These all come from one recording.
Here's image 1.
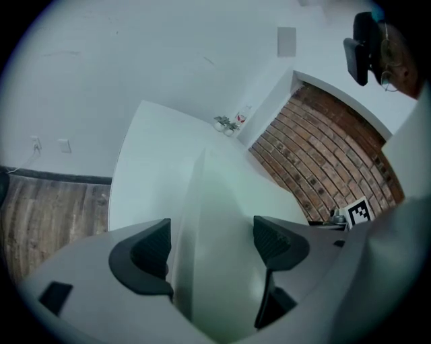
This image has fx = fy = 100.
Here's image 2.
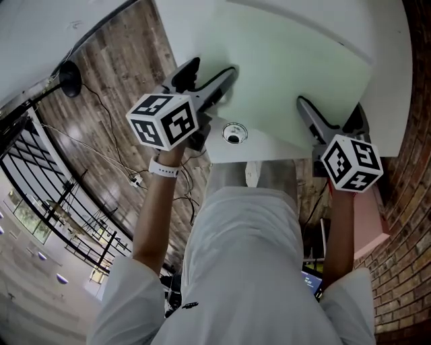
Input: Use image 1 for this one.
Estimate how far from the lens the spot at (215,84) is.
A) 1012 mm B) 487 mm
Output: B
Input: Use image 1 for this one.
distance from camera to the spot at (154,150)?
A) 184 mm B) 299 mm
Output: A
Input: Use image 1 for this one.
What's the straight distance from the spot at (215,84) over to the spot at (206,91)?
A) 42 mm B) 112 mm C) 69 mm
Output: C
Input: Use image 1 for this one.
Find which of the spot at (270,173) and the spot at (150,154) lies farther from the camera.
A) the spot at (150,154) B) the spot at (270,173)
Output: B
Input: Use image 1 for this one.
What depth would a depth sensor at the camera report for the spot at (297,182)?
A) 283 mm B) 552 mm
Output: B
